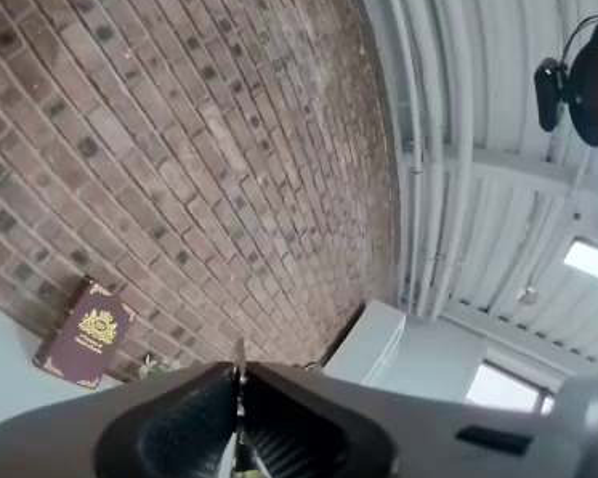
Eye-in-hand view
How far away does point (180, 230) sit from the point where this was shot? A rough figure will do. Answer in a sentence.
I'd estimate 57 cm.
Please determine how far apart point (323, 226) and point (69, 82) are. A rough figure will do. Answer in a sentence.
That's roughly 100 cm.
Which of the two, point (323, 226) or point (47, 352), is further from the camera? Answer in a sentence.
That would be point (323, 226).
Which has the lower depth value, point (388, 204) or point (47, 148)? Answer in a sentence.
Point (47, 148) is in front.
